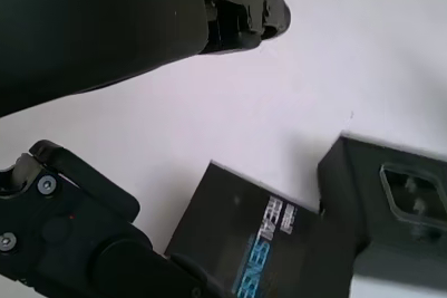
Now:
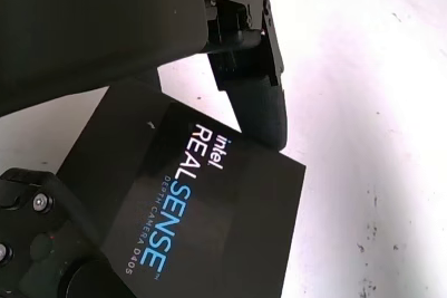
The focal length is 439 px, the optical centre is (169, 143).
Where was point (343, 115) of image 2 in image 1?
out of view
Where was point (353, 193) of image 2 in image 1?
out of view
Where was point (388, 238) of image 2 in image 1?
out of view
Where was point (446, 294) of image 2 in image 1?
out of view
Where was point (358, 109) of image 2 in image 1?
out of view
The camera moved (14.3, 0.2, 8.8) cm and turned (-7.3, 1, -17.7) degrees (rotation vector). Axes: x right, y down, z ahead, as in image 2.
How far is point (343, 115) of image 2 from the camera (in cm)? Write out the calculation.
In image 1: out of view, so can't triangulate
Estimated depth ≈ 30.5 cm
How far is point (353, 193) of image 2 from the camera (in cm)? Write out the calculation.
In image 1: out of view, so can't triangulate
Estimated depth ≈ 27.8 cm
